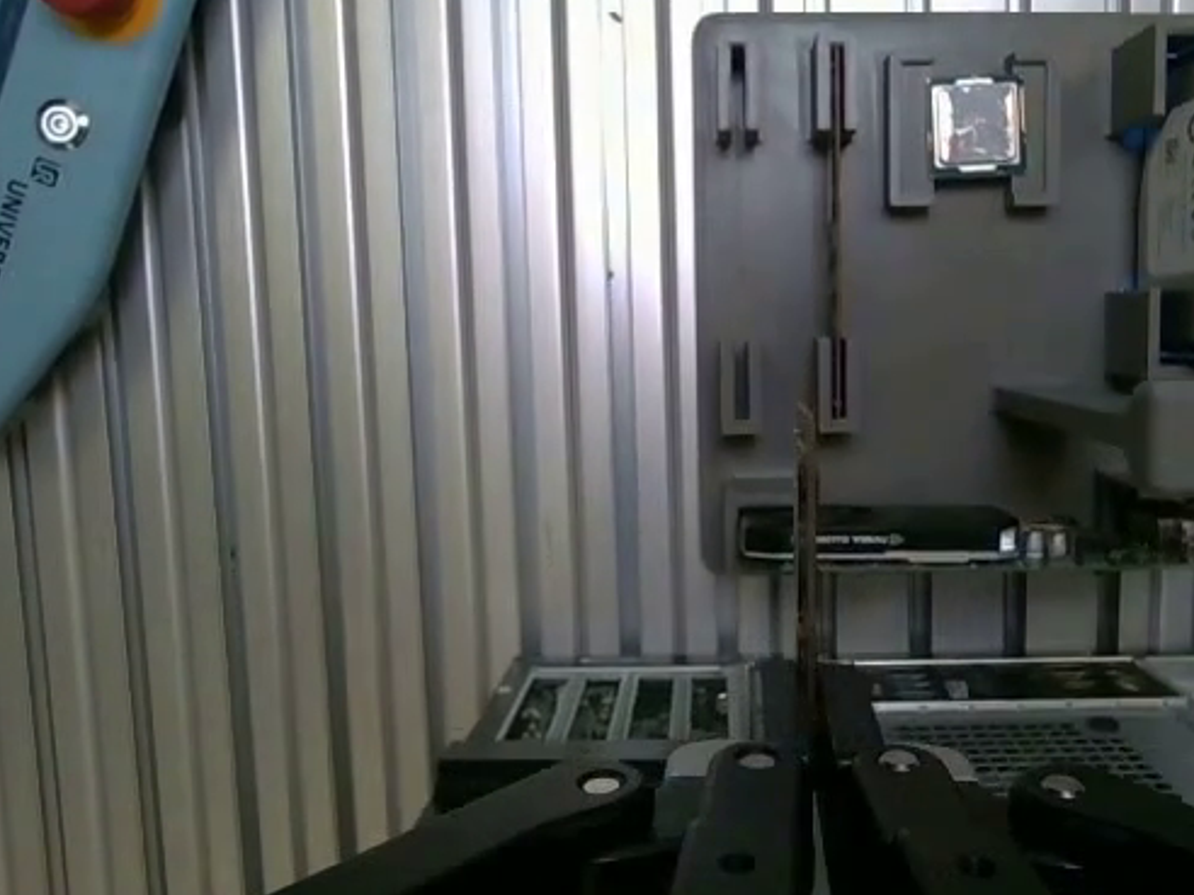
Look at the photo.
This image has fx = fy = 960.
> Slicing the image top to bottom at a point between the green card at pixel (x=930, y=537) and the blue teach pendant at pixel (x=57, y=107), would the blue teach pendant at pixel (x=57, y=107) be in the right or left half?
left
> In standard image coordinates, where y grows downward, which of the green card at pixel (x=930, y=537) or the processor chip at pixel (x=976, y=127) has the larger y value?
the green card
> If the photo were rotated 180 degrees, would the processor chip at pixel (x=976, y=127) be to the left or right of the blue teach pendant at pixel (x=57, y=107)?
left
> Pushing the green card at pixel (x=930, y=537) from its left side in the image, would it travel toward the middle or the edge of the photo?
the edge
